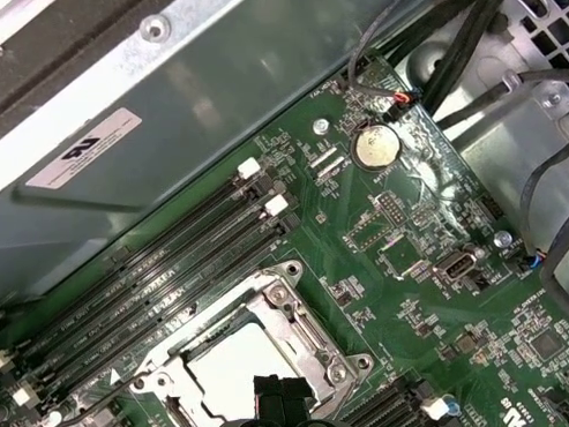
Is the distance from the camera to the spot at pixel x=471, y=230 smaller than the distance from the camera to the spot at pixel x=252, y=59? (yes/no)
No.
Please tell me the depth of the spot at pixel x=114, y=312 as seen from the camera.
About 0.219 m.
If I'm looking through this camera, how far away is the spot at pixel x=100, y=260?
About 0.219 m.
In this picture, how far from the camera is the spot at pixel x=233, y=196?
About 0.218 m.
What's the range from the camera to the spot at pixel x=506, y=199?
About 0.235 m.
Calculate the distance from the spot at pixel x=471, y=230 to the spot at pixel x=114, y=312.
About 0.177 m.
